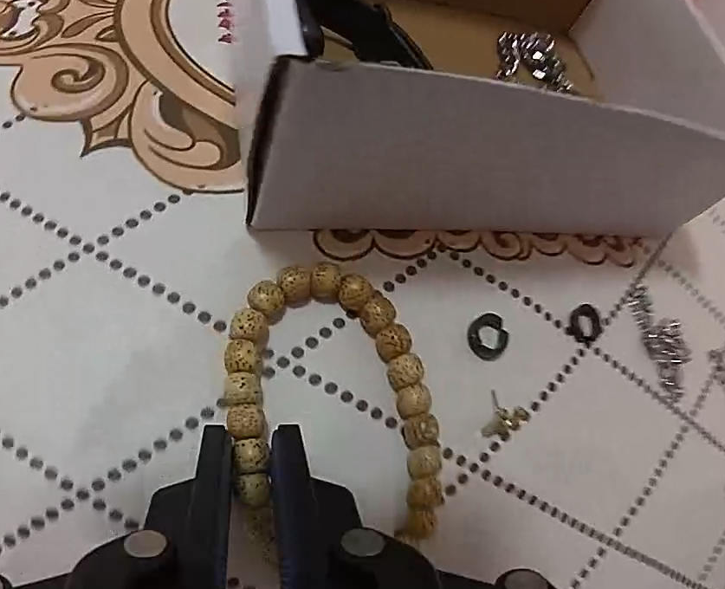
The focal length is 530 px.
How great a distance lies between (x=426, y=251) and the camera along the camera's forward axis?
0.167 meters

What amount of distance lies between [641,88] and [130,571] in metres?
0.254

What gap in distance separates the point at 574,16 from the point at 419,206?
6.58 inches

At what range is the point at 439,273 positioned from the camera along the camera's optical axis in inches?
6.55

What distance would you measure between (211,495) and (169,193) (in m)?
0.093

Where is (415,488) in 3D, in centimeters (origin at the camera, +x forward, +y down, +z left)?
(13.8, 5.2, -1.6)

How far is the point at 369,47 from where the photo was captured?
0.180 metres

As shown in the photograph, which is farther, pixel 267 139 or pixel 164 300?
pixel 164 300

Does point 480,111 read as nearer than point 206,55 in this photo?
Yes

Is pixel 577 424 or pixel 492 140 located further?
pixel 577 424

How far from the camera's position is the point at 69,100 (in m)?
0.149

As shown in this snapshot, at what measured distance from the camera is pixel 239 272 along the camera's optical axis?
14.6 centimetres

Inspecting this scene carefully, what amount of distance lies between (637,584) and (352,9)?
229 millimetres

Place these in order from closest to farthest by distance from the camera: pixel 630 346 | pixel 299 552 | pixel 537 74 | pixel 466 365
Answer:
pixel 299 552 < pixel 466 365 < pixel 630 346 < pixel 537 74

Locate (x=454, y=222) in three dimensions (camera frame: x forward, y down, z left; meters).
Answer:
(0.165, -0.022, -0.029)

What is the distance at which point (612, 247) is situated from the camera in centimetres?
19.7

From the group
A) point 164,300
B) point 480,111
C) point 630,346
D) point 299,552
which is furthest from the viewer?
point 630,346

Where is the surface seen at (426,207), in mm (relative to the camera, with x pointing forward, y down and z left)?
(153, -25, -19)

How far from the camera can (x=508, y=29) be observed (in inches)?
8.77

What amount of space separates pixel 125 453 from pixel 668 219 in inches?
8.25

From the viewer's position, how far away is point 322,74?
9.2 centimetres

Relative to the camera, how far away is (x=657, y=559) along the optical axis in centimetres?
15.9

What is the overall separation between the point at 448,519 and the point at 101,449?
0.315 feet
